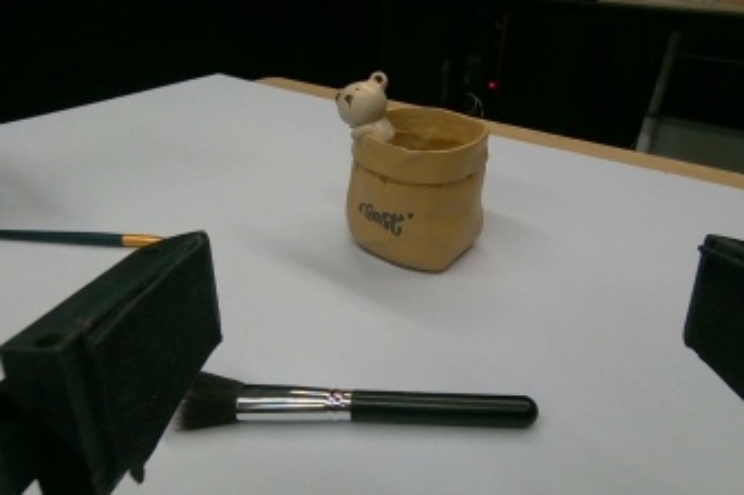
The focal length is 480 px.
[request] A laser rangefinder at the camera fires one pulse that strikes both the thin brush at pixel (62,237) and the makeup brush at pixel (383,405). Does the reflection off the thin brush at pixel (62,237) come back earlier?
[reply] No
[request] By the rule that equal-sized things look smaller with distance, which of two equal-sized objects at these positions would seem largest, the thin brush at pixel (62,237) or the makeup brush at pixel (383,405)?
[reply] The makeup brush
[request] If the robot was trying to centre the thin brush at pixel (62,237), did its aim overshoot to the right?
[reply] Yes
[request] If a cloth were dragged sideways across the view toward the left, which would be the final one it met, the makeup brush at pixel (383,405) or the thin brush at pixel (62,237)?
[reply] The thin brush
